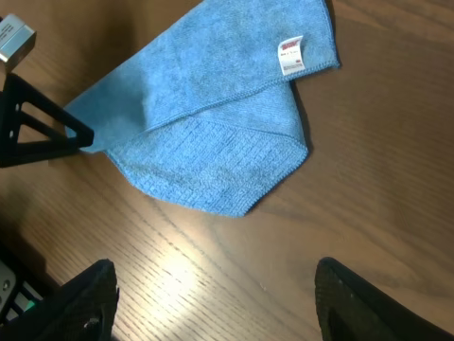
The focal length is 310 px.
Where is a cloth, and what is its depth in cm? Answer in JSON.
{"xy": [190, 113], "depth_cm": 31.5}
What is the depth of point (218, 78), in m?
0.311
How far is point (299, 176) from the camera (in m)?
0.273
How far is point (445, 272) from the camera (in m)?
0.228
